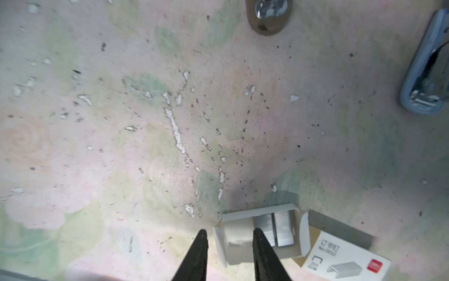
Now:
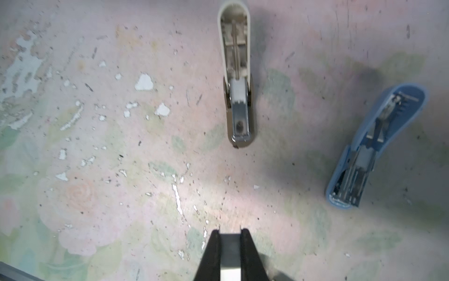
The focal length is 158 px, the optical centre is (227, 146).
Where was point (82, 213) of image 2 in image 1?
[33, 169]
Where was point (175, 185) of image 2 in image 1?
[169, 110]
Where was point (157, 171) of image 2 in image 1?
[139, 90]
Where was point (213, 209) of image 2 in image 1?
[231, 140]
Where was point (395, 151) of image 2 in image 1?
out of view
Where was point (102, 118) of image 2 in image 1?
[32, 9]
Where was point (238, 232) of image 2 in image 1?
[271, 168]
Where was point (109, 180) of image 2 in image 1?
[65, 114]
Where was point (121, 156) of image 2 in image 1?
[77, 72]
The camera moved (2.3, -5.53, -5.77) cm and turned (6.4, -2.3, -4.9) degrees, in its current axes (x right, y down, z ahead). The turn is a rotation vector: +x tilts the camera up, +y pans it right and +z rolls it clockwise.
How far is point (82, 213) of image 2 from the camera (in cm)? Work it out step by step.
Same point in image 1: (33, 169)
Lens distortion: small, but non-square pixels can throw off triangulation
Estimated depth ≈ 18.5 cm
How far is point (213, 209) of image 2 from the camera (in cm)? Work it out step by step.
Same point in image 1: (231, 140)
Lens distortion: small, but non-square pixels can throw off triangulation
Estimated depth ≈ 17.3 cm
